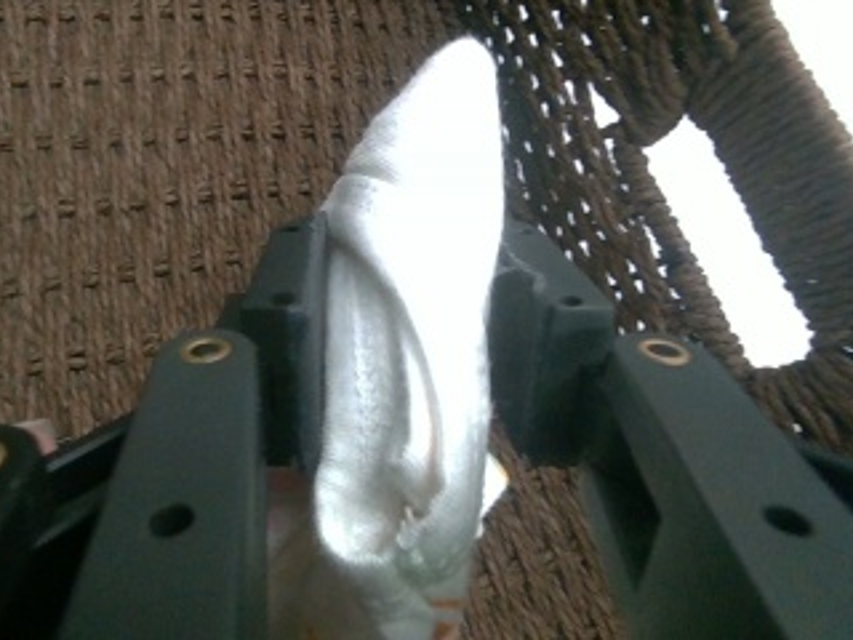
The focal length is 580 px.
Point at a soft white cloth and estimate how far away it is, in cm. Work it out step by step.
Location: (414, 201)
Opposite edges: (328, 331), (486, 356)
Size in pixels = √((486 - 328)² + (356 - 331)²) = 160 px
True size ≈ 2.5 cm
Distance from the camera = focal length × true size / size in pixels = 580 × 2.5 / 160 = 9.1 cm
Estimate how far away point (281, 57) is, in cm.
23.5
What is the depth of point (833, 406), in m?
0.15
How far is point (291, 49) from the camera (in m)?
0.24
